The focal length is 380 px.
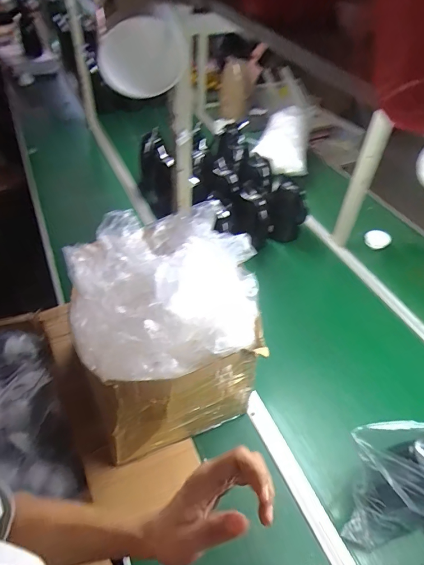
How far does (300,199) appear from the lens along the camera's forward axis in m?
1.21

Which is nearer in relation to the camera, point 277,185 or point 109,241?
point 109,241

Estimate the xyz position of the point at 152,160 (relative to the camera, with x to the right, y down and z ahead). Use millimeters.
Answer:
(-199, -407, 1259)

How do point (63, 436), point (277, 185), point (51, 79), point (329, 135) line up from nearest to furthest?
point (63, 436) < point (277, 185) < point (329, 135) < point (51, 79)

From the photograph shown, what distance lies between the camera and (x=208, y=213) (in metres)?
0.81

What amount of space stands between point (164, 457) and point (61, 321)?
0.44 metres

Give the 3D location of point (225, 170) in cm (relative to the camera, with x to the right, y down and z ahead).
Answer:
(4.5, -37.1, 124.5)

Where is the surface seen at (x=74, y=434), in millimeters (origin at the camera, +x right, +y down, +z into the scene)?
(-296, 329, 816)

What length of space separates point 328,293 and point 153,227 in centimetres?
52.9

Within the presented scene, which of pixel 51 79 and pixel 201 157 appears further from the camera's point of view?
pixel 51 79

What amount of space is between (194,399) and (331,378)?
1.295 feet

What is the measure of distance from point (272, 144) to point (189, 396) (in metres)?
1.13

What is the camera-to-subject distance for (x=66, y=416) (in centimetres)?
83.0

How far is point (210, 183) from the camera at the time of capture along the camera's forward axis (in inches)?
47.52

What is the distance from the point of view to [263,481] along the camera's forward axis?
334 mm

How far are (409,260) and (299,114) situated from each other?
2.377ft

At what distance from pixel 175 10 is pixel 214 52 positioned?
2087mm

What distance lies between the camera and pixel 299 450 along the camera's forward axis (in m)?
0.81

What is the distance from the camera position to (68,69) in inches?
81.31

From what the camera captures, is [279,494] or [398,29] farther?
[279,494]

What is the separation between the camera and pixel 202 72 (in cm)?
180.5

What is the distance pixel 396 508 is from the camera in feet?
1.99

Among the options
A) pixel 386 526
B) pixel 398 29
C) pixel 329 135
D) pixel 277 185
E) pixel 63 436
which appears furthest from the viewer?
pixel 329 135
